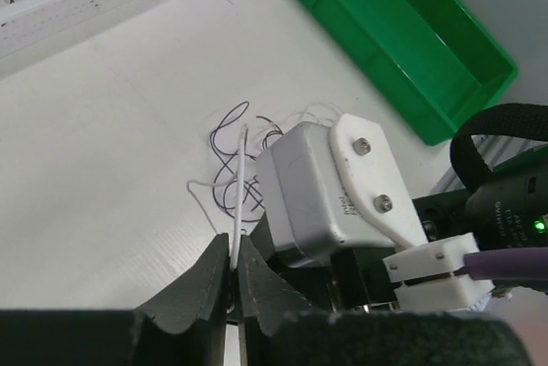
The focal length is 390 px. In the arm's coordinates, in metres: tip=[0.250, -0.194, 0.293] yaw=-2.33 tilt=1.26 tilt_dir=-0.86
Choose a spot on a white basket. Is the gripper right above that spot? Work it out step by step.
White basket: at (53, 4)
Spot straight below the gripper: (147, 306)
Gap right in the image: about -0.127 m
Gap up in the image: about 0.283 m
Image right, in the arm's axes = (cos(yaw), sin(yaw)) = (cos(-2.33), sin(-2.33)) = (-0.688, -0.725)
Image up, in the arm's axes = (-sin(yaw), cos(yaw)) = (0.725, -0.688)
Move = gap right * image right + gap up * image up = -0.127 * (-0.688, -0.725) + 0.283 * (0.725, -0.688) = (0.293, -0.103) m
Target = tip + move = (0.250, -0.194) + (0.293, -0.103) = (0.543, -0.297) m
Distance to move = sqrt(0.293^2 + (-0.103)^2) = 0.311 m
Lined up (within 0.02 m)? 0.311 >= 0.02, so no
